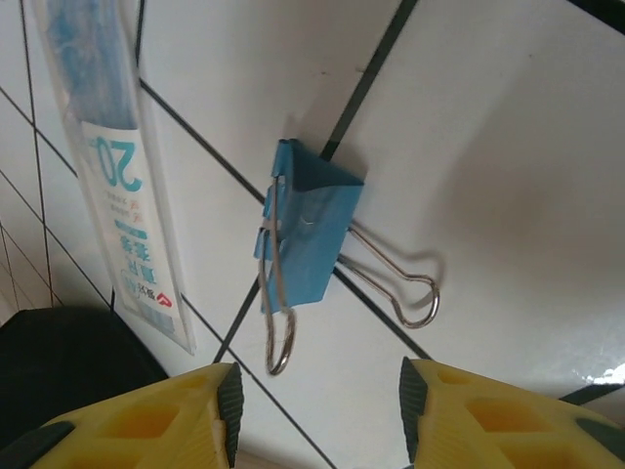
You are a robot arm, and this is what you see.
depth of pixel (x=367, y=19)	101 millimetres
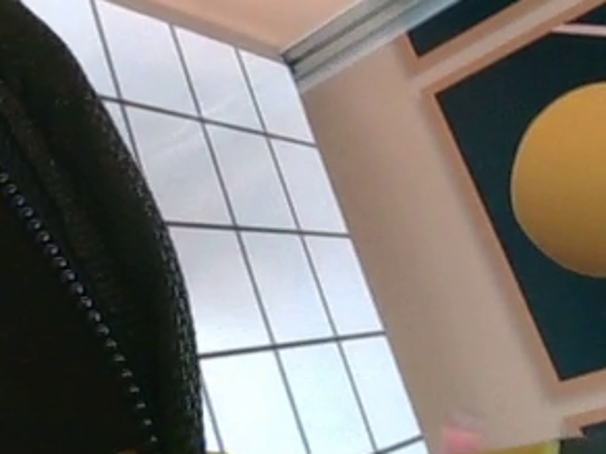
depth of pixel (x=268, y=235)	709 millimetres
